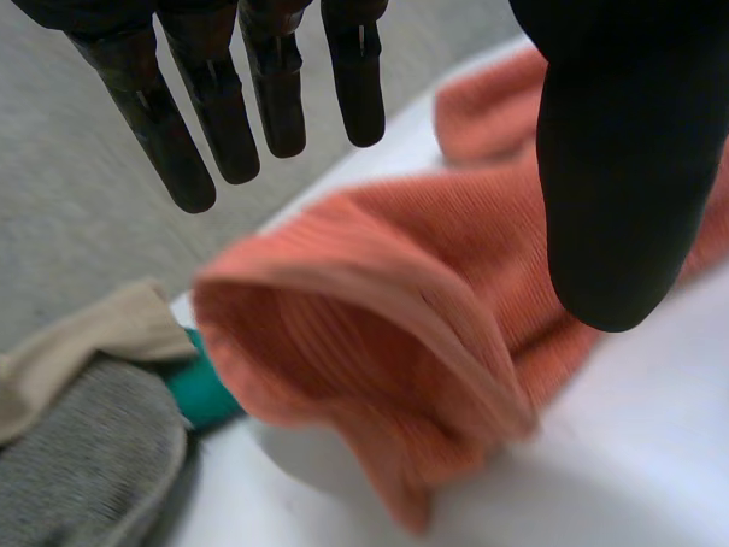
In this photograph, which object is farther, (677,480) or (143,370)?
(143,370)

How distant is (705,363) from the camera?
6.94 inches

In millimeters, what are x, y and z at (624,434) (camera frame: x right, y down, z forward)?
(93, 58, 169)

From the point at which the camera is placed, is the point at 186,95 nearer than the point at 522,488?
No

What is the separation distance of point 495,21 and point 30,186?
0.95 metres

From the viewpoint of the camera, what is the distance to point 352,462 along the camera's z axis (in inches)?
8.84

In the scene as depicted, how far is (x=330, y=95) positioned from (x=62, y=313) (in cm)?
53.3

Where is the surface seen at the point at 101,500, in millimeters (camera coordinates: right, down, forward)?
(-126, 109, 222)

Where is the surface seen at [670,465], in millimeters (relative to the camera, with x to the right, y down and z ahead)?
(100, 63, 154)

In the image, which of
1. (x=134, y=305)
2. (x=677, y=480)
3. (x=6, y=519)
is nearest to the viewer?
(x=677, y=480)

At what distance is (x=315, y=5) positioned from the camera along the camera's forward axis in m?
0.79

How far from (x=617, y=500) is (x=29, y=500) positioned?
0.24 metres

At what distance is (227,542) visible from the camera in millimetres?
224

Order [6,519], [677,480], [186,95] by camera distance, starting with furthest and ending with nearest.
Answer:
[186,95] > [6,519] > [677,480]

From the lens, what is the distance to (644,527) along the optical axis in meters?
0.14

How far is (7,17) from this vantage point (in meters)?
0.56

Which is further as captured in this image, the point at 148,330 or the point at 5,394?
the point at 148,330

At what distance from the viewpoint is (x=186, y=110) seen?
68.1cm

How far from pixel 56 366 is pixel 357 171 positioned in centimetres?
49.8

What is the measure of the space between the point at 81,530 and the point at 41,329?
1.578 ft

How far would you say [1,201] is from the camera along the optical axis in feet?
1.86

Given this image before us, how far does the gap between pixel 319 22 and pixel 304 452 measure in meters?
0.75

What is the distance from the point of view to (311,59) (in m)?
0.79
